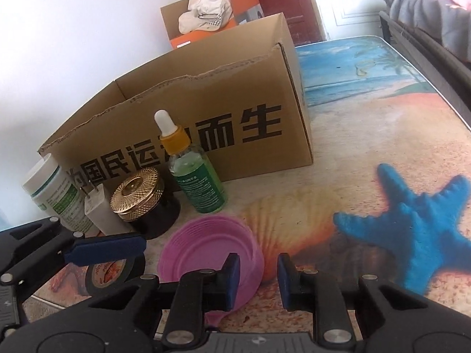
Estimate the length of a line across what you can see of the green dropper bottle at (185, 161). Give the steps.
True size ≈ 3.1 cm
Opposite edges: (170, 170), (204, 152)
Size in the image = √((204 - 170)² + (170 - 152)²) = 38 px
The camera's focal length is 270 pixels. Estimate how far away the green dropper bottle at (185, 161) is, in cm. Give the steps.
Distance = focal length × true size / size in the image = 270 × 3.1 / 38 = 22.0 cm
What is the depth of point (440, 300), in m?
0.123
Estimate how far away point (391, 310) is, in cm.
6.3
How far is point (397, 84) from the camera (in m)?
0.305
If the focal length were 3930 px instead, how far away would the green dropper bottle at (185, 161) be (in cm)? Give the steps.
Distance = focal length × true size / size in the image = 3930 × 3.1 / 38 = 320.6 cm
